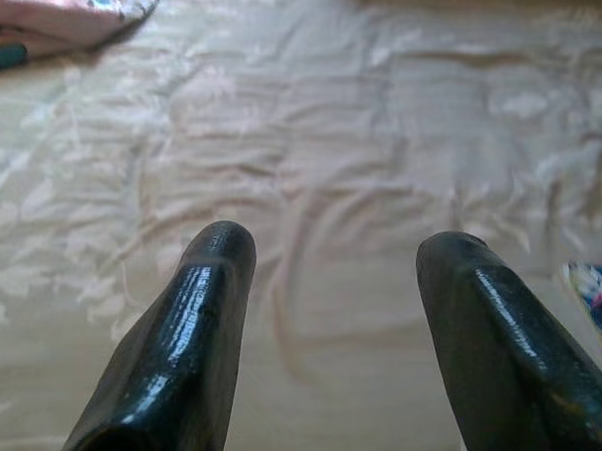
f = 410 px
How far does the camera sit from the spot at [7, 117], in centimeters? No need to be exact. Around 48 cm
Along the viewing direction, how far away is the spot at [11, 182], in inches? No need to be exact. Around 16 in
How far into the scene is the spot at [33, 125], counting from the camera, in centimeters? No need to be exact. Around 47 cm
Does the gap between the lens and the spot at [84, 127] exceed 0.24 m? Yes
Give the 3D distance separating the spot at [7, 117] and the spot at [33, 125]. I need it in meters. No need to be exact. Around 0.04 m
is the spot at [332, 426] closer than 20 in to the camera Yes
